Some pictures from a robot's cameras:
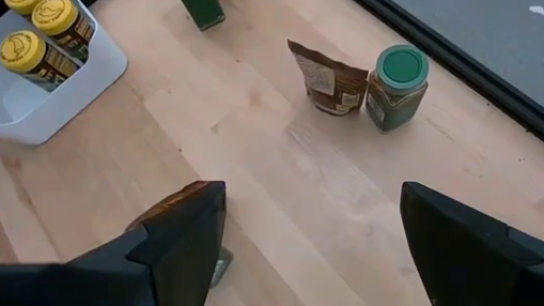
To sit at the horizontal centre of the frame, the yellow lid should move right.
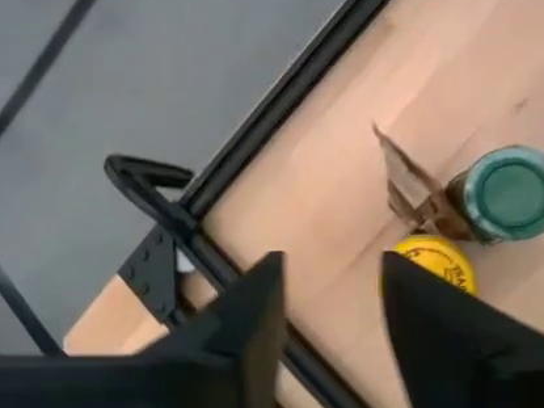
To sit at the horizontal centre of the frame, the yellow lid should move left.
